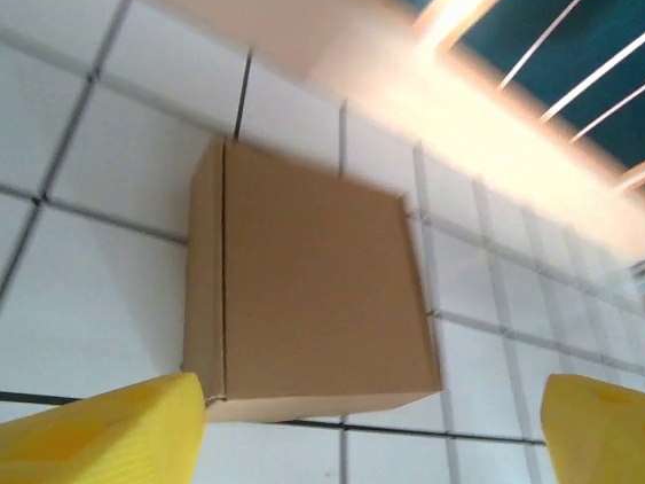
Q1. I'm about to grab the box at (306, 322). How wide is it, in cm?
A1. roughly 15.5 centimeters

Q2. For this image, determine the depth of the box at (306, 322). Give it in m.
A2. Maybe 0.253 meters.

